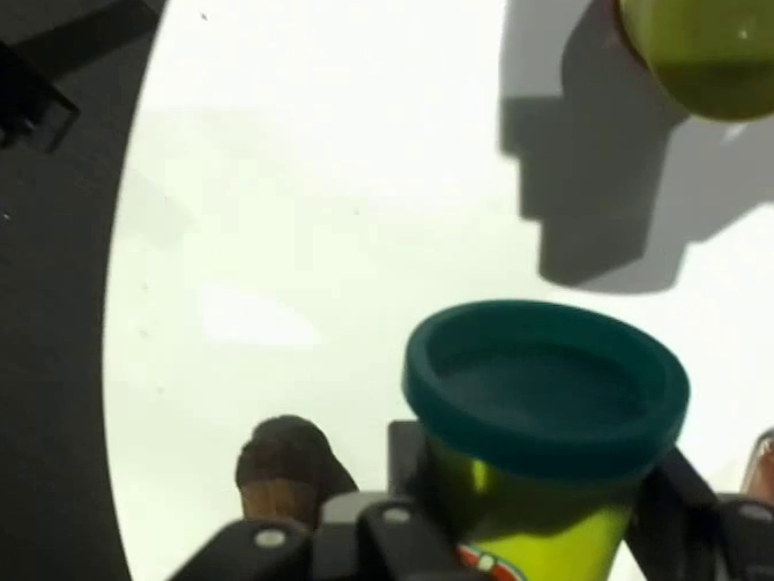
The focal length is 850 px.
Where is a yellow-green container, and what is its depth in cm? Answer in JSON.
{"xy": [545, 389], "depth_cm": 16.3}
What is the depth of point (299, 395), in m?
0.308
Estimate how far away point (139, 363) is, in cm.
31.7
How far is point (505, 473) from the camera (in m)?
0.144
